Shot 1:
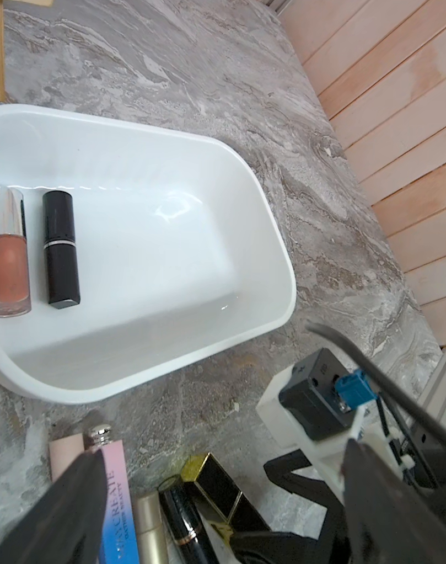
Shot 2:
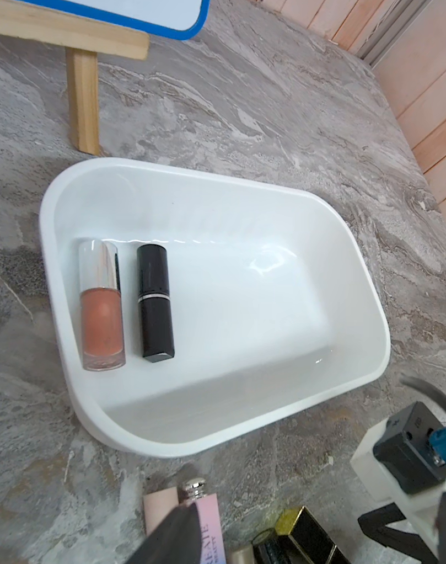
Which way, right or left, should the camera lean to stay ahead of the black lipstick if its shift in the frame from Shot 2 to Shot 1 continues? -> Left
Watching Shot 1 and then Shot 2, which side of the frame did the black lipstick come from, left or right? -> Left
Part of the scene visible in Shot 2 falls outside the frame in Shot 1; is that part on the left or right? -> Left
